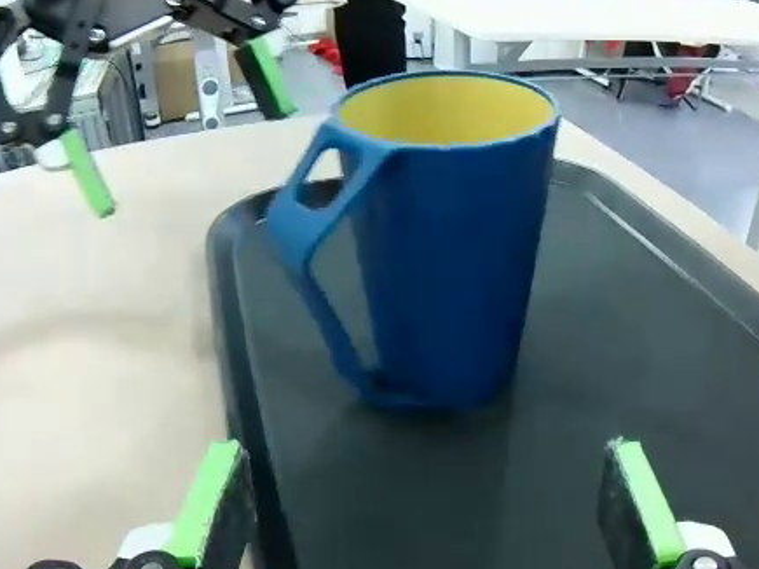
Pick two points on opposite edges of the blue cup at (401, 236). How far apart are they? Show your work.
True size ~ 13.3 cm
Edge pixels: (374, 404), (429, 72)
Size in the image = sqrt((429 - 374)**2 + (404 - 72)**2) = 337 px
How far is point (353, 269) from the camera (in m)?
0.340
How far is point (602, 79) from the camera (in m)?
3.651
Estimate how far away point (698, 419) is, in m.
0.246
